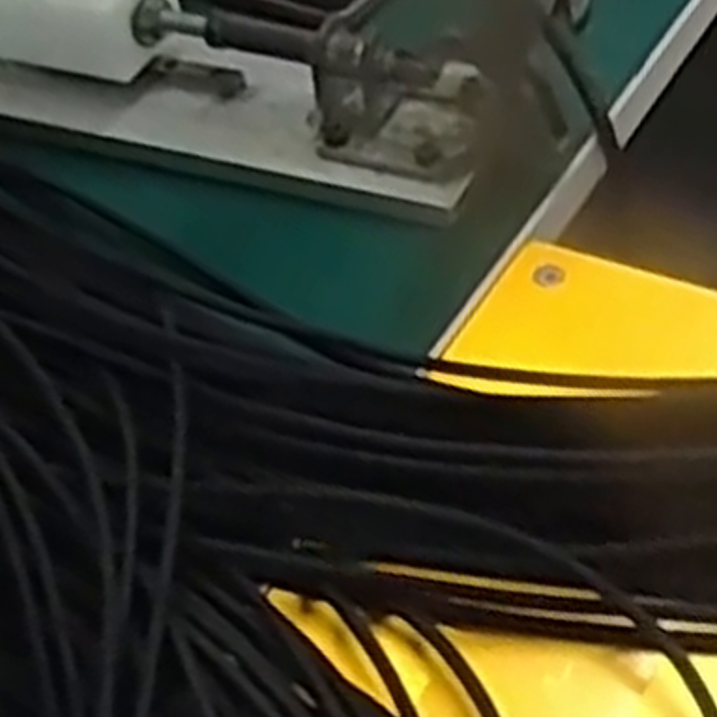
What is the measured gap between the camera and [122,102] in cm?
54.9

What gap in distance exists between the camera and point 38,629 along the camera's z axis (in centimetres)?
36.5

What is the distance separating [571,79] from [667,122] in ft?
3.77

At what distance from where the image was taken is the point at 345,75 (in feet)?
1.63

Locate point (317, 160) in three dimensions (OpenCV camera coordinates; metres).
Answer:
(-0.014, -0.069, 0.507)

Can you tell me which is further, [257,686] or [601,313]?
[601,313]

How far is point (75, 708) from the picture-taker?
347mm

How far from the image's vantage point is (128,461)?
1.304 ft

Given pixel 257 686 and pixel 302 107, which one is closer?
pixel 257 686

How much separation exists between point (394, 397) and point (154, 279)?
9.1 centimetres

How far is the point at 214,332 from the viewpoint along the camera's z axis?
0.43 m

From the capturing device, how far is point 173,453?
0.39m

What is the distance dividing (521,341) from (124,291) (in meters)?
0.12

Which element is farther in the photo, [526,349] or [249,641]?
[526,349]

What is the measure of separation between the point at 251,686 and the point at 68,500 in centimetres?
7.3

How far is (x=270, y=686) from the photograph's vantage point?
14.11 inches

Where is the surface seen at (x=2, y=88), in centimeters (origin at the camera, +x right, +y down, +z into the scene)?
(-13.6, -10.4, 56.4)

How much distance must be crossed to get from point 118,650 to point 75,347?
11.3 centimetres

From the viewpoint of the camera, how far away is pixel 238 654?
363mm

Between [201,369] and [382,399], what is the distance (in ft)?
0.17

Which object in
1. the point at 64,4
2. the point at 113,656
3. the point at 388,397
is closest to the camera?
the point at 113,656

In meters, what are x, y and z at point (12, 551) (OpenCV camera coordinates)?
(-0.089, 0.049, 0.382)

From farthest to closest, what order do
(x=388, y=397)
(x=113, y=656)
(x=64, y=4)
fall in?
(x=64, y=4), (x=388, y=397), (x=113, y=656)
